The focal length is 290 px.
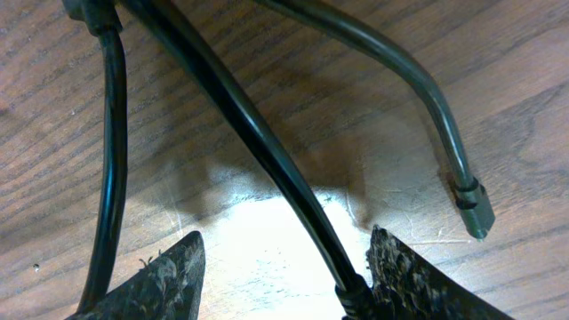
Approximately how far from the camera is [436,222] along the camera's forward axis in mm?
104

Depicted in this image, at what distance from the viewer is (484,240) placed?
107mm

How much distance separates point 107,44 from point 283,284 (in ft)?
0.340

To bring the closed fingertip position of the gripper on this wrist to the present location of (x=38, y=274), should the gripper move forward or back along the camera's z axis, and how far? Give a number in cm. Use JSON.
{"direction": "forward", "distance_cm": 2.3}

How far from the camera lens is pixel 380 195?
0.330 ft

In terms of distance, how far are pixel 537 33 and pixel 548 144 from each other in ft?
0.118

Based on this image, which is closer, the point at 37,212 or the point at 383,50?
the point at 383,50

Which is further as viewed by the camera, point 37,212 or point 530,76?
point 37,212

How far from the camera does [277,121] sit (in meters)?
0.091

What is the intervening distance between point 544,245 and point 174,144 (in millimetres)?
140

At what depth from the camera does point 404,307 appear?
69 millimetres

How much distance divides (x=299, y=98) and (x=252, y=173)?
3.0 cm

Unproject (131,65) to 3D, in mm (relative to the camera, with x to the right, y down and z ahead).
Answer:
(-45, -28, 86)

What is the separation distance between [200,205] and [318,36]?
0.069 m

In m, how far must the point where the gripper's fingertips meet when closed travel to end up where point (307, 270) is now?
0.024

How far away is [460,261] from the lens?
11.1cm

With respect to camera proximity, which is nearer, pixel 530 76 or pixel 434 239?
pixel 530 76

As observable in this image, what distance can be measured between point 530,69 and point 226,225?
10.9 centimetres

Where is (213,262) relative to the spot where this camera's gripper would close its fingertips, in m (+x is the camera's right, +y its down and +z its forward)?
(-0.027, 0.006, 0.019)

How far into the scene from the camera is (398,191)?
10.0 centimetres

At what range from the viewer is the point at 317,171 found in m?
0.098

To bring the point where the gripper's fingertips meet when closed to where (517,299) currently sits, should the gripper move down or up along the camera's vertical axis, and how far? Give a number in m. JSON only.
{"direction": "down", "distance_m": 0.023}

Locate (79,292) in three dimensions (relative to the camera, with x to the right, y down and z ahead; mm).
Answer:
(-86, 57, 121)

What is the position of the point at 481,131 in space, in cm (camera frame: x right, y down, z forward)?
(6.4, -0.9, 9.1)

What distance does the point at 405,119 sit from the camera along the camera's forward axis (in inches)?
3.55
